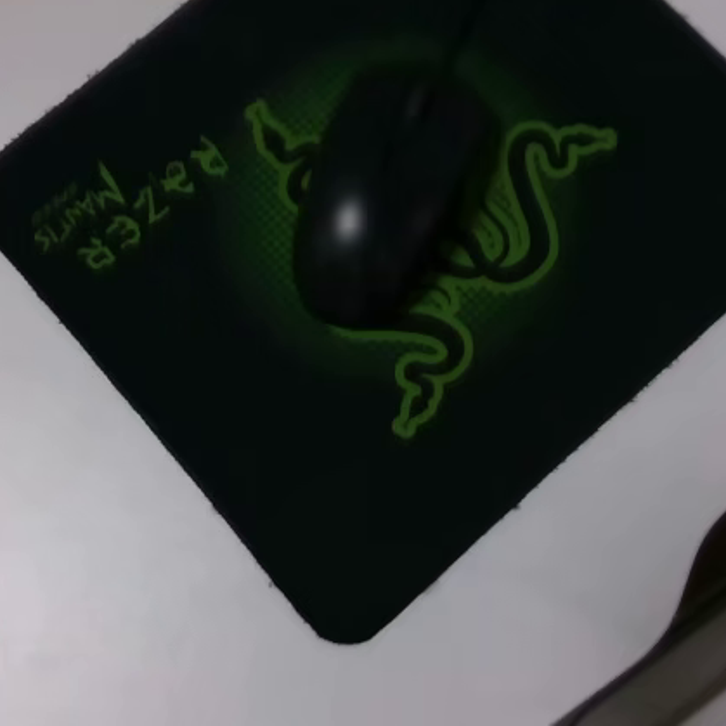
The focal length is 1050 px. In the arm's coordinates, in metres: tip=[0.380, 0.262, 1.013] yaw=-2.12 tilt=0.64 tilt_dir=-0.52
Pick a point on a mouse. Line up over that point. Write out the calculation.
Mouse: at (411, 137)
Going straight down, the gripper lands at: (401, 566)
Gap right in the picture ≈ 0.006 m
Gap up in the picture ≈ 0.160 m
Picture right, in the arm's axes = (cos(yaw), sin(yaw)) = (cos(-2.12), sin(-2.12)) = (-0.522, -0.853)
Picture up, in the arm's axes = (-sin(yaw), cos(yaw)) = (0.853, -0.522)
Move = gap right × picture right + gap up × picture up = 0.006 × (-0.522, -0.853) + 0.160 × (0.853, -0.522) = (0.133, -0.089) m
Target = tip + move = (0.380, 0.262) + (0.133, -0.089) = (0.513, 0.173) m
Length of the move = √(0.133² + (-0.089)²) = 0.160 m
Lined up before the move (within 0.02 m)? 0.160 ≥ 0.02, so no
